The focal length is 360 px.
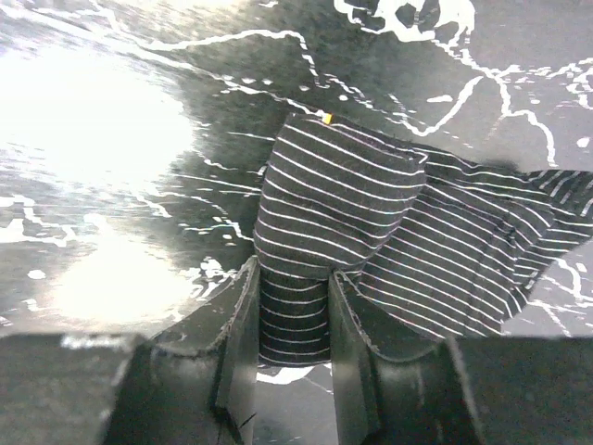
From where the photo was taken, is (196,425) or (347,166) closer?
(196,425)

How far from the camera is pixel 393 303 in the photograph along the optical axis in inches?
6.77

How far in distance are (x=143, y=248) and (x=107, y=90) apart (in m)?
0.062

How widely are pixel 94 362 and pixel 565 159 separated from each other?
0.225m

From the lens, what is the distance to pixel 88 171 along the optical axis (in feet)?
0.447

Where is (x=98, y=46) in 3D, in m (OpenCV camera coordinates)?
(-0.071, -0.063, 0.126)

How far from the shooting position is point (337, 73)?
0.148 metres

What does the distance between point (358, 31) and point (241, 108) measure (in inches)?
2.21

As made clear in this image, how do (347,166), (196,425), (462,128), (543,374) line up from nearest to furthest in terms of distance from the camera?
(543,374), (196,425), (347,166), (462,128)

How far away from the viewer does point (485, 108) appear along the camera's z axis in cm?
16.8

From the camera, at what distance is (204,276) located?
15.9 centimetres

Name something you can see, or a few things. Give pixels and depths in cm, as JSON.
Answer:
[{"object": "underwear", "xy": [338, 198], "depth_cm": 13.0}]

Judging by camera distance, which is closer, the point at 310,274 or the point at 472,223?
the point at 310,274

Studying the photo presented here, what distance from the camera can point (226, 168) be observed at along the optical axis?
14.8 centimetres

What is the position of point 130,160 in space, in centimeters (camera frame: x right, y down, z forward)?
(-6.5, -2.5, 13.9)

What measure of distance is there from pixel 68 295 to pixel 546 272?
0.796 ft

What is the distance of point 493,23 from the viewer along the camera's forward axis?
6.18 inches

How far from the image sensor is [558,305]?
8.51 inches
